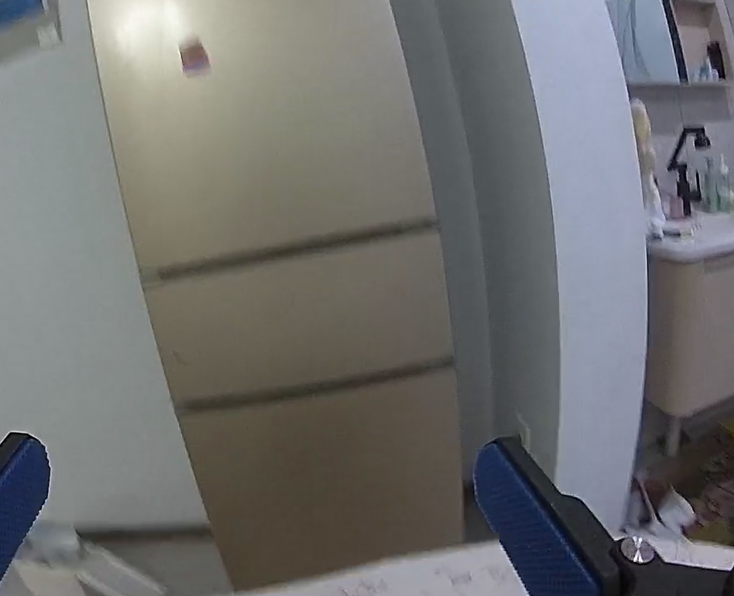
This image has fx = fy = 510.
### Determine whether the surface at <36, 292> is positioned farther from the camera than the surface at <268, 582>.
Yes

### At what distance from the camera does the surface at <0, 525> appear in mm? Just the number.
71

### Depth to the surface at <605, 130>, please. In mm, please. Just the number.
913

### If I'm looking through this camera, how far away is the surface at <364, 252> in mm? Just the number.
833

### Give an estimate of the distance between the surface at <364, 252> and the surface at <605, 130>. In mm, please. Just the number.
565

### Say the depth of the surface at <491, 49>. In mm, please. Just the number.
1005

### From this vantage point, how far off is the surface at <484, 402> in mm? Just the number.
1508

